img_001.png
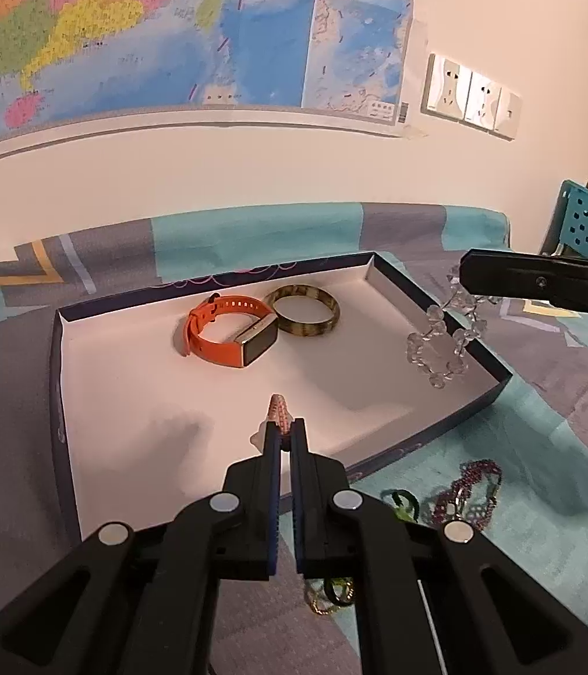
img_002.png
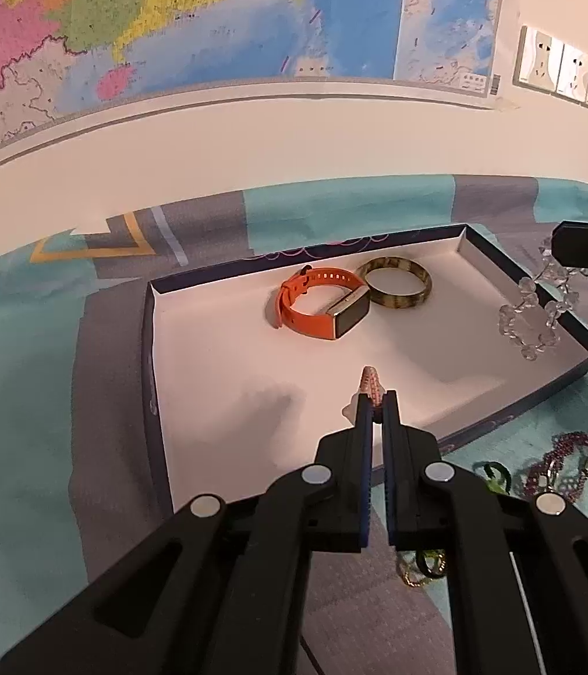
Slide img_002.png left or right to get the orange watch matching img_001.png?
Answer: Left
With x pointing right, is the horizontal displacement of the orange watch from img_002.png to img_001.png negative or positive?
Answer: Negative
